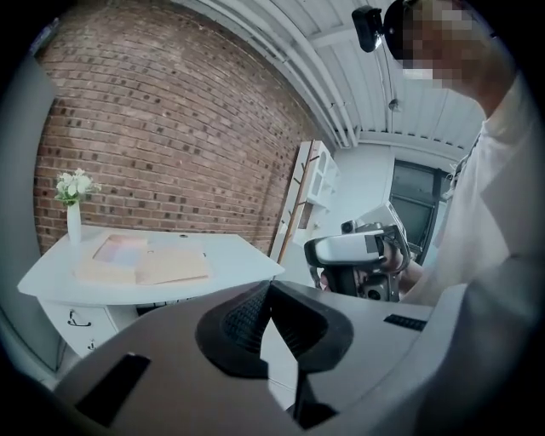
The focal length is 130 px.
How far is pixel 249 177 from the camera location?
1156 mm

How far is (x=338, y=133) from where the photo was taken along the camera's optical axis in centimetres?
197.7

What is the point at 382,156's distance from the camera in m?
1.881

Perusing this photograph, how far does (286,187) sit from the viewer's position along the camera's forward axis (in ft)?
5.180

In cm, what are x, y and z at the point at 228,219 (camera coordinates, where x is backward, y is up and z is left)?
(-112.4, -0.7, 37.8)

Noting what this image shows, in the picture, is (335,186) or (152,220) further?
(335,186)

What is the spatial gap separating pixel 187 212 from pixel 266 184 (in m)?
0.815

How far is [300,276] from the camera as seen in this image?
131.8cm

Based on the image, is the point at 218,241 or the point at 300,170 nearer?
the point at 218,241

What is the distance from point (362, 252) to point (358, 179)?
104.15 inches

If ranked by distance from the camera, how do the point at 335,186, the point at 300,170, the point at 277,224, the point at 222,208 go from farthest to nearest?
the point at 335,186 > the point at 277,224 > the point at 300,170 > the point at 222,208

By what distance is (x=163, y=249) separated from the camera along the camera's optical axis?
0.552m

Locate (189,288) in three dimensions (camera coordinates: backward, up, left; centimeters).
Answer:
(-39.3, -25.7, 29.8)

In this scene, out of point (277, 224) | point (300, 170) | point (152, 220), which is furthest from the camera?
point (277, 224)

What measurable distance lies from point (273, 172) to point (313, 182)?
46.0cm

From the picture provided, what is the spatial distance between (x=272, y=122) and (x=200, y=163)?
0.854 m

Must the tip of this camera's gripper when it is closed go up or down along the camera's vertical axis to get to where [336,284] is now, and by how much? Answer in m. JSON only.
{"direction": "down", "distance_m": 0.024}

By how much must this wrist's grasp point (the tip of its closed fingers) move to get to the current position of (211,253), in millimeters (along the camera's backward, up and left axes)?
(-578, -147, 347)

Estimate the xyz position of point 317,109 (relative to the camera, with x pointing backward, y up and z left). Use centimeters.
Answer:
(-154.4, 166.2, -70.7)

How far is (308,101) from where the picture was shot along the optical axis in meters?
1.414

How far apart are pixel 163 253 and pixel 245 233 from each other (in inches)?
33.01

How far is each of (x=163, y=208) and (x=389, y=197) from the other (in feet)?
9.832

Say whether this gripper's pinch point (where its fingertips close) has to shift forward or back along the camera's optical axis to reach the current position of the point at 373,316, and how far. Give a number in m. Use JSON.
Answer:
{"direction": "back", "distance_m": 0.064}

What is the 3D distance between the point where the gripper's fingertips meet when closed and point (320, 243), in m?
0.050

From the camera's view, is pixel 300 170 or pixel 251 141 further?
pixel 300 170

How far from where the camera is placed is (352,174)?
2168mm

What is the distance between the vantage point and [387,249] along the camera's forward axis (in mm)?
128
